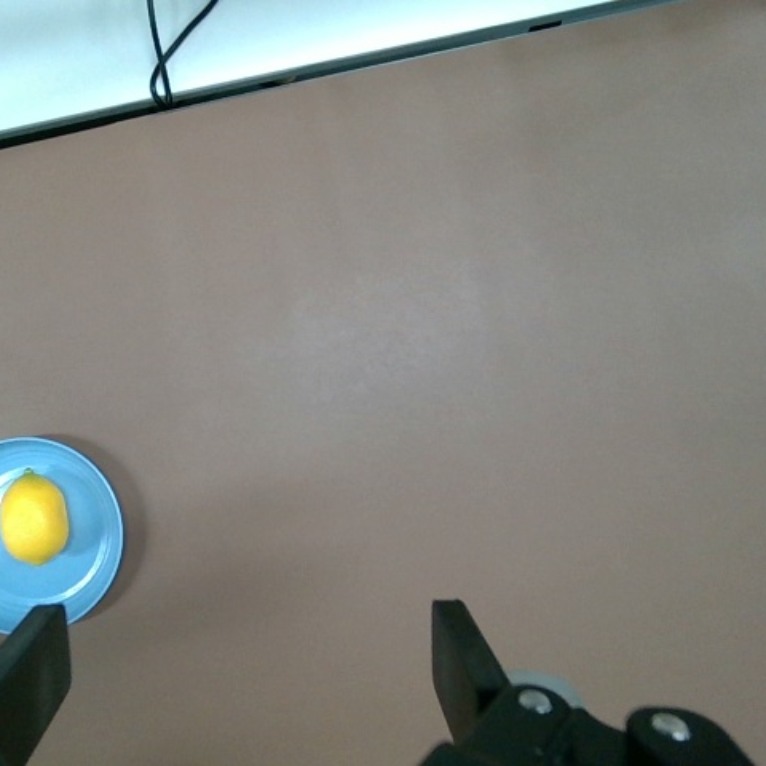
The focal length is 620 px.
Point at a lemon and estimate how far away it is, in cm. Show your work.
Location: (31, 514)
Edges: (33, 473), (33, 564)
Apparent size = 564 - 473 = 91 px
Real size ~ 8.7 cm
Distance = focal length * real size / apparent size = 620 * 8.7 / 91 = 59.3 cm
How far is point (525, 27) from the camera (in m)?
0.666
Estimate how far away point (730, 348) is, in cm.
64.6
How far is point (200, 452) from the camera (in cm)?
64.6
